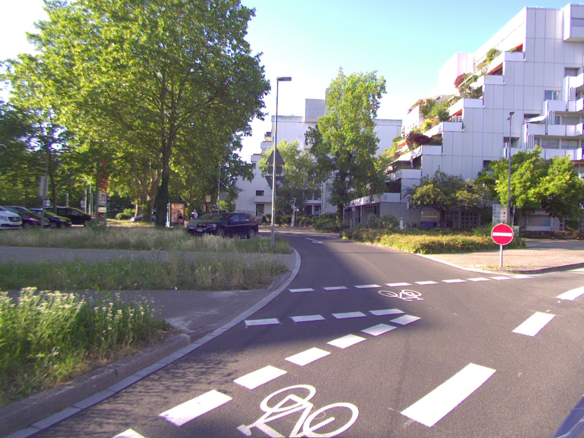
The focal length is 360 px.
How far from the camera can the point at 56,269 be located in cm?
678

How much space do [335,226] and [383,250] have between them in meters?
24.3

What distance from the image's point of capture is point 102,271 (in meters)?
7.79

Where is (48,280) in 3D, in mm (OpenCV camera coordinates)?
(-4479, 1083, 6856)

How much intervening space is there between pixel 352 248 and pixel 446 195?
70.2 feet

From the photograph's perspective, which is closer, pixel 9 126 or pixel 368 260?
pixel 368 260

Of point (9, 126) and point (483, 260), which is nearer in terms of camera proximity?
point (483, 260)

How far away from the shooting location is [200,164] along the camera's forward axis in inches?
1032

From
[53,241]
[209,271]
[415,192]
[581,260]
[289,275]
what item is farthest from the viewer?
[415,192]

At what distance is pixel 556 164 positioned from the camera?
1263 inches

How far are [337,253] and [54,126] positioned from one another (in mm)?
24336

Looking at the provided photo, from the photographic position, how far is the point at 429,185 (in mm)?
33839

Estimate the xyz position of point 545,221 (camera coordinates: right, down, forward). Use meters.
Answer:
(31.49, 0.26, 43.97)

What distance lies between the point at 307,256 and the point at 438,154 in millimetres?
33735

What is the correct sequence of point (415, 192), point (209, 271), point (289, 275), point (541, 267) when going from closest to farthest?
1. point (209, 271)
2. point (289, 275)
3. point (541, 267)
4. point (415, 192)

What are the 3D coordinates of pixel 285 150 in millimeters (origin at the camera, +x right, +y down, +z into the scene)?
(-1086, -12144, 66210)

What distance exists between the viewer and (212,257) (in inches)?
349

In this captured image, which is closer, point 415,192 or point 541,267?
point 541,267

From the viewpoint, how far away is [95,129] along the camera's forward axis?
2437 cm

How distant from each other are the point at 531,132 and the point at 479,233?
101ft

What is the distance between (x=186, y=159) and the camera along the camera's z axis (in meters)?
31.2

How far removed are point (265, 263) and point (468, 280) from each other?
4.71 m

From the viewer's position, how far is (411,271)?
931 cm
